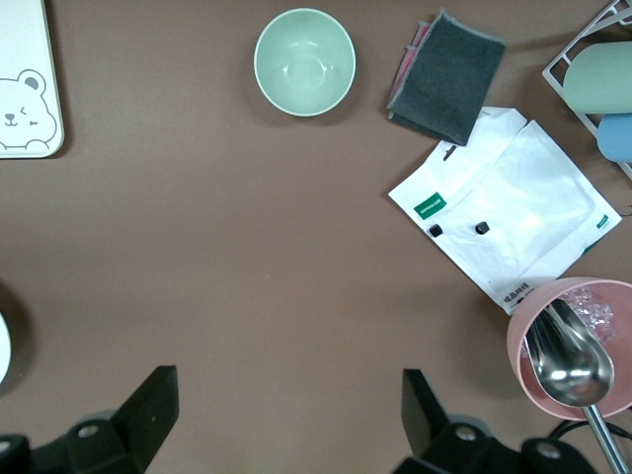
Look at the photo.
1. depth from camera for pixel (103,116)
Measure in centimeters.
approx. 50.0 centimeters
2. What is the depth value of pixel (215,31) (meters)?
approx. 0.482 meters
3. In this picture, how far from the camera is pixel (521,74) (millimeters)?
approx. 501 millimeters
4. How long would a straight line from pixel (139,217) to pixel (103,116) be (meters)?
approx. 0.140 meters
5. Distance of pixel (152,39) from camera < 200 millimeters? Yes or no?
no
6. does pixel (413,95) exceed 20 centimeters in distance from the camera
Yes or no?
yes
